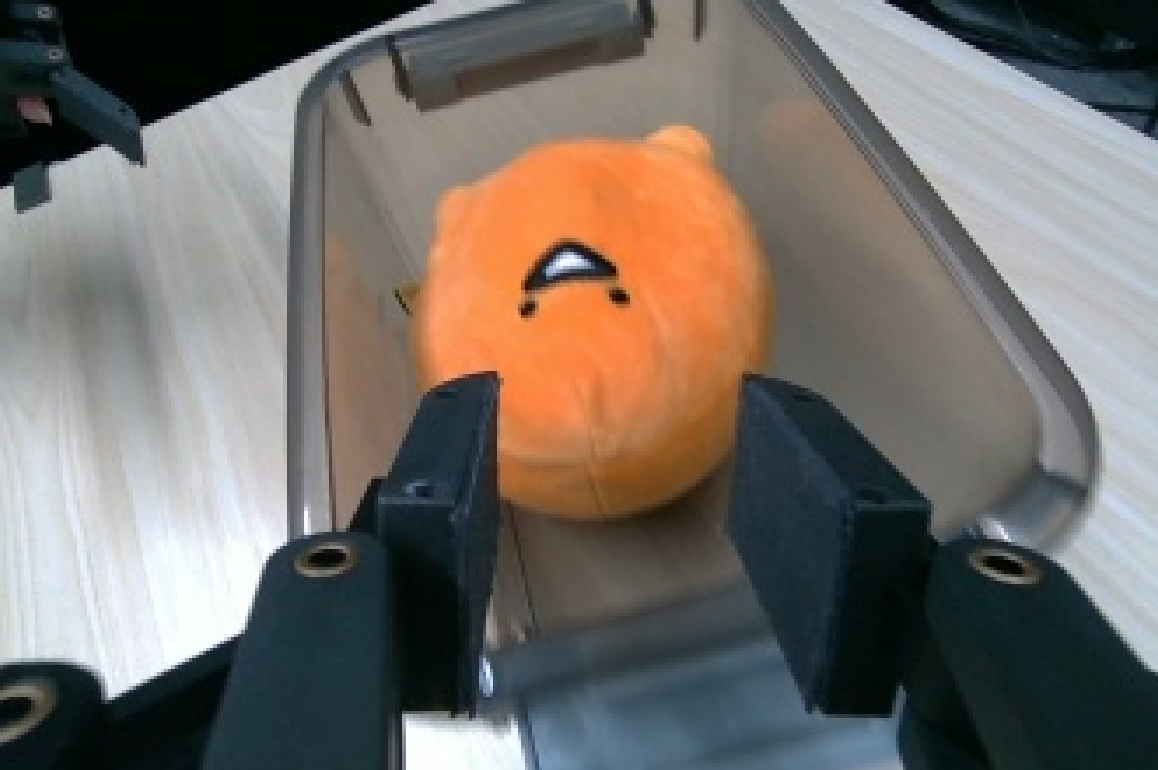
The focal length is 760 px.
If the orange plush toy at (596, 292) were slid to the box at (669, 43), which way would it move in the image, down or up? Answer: up
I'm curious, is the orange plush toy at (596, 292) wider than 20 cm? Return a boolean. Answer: false
